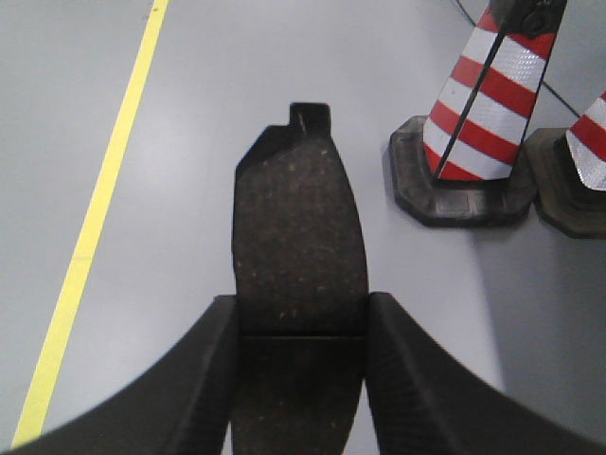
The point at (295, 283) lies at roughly 12 cm from the camera.
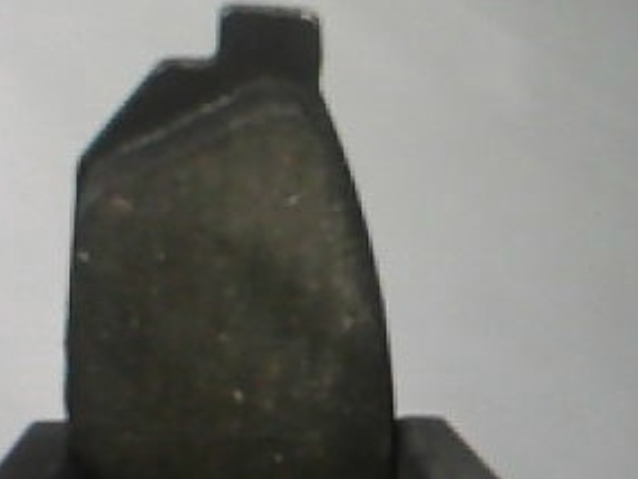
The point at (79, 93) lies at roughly 151 cm from the camera.
